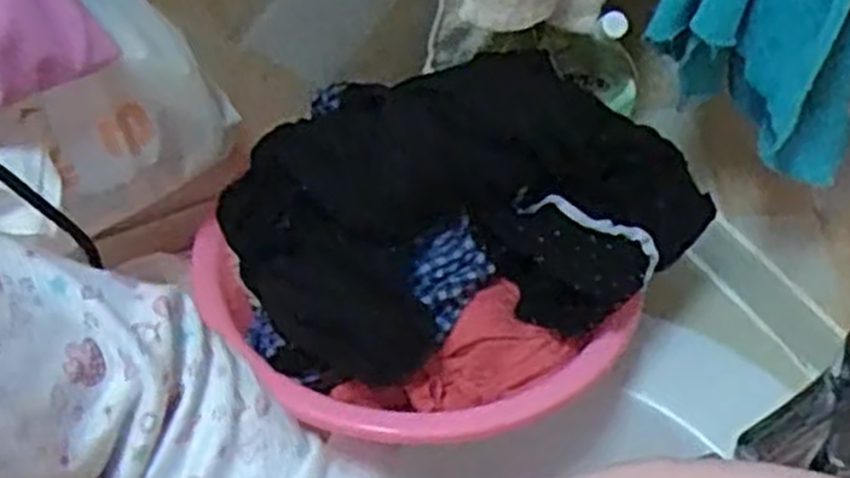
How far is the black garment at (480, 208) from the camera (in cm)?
69.5
